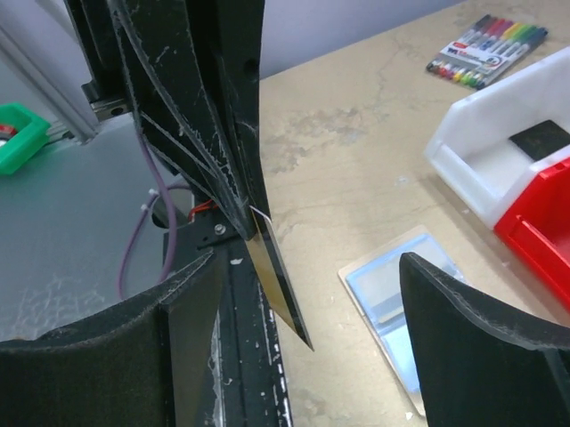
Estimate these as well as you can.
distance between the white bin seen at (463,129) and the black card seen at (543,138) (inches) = 4
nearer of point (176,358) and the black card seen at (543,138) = point (176,358)
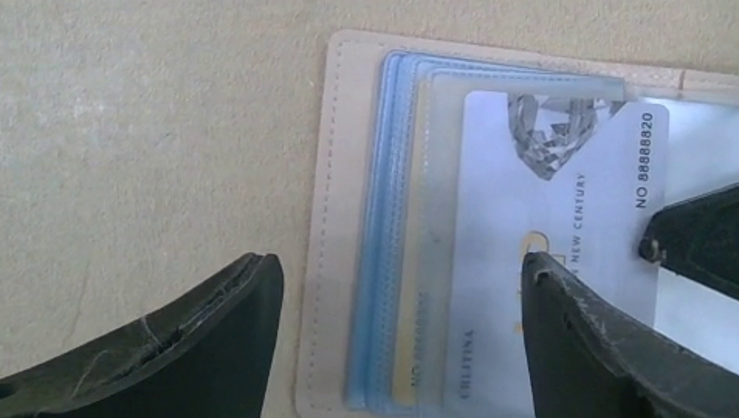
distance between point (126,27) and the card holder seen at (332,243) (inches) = 3
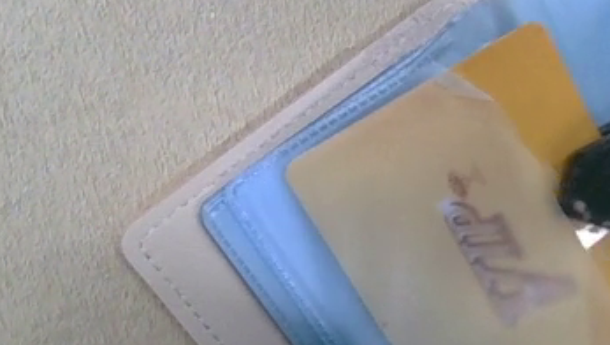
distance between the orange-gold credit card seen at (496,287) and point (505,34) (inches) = 2
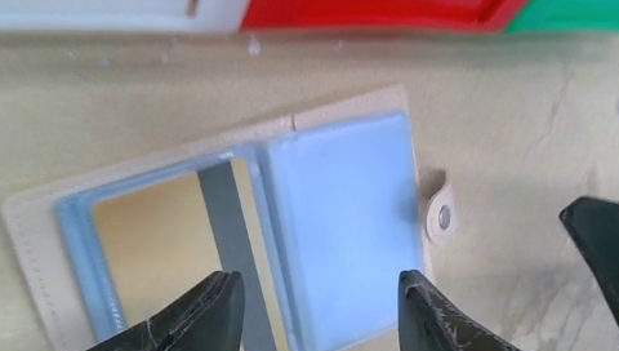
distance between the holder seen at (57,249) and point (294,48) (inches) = 4
